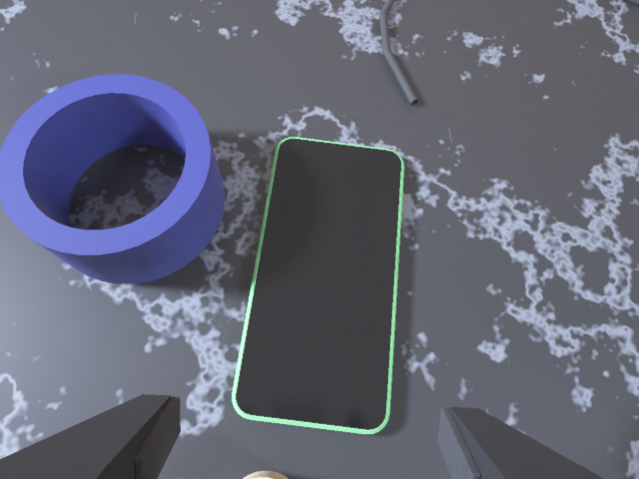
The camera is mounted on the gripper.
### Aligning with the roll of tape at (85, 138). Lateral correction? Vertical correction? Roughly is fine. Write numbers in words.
Left five inches and up three inches

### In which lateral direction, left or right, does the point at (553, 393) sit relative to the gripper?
Right

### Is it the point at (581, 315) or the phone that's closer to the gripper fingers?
The phone

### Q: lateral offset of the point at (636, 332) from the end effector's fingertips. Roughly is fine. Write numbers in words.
Right seven inches

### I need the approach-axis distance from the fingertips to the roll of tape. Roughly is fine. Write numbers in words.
Six inches

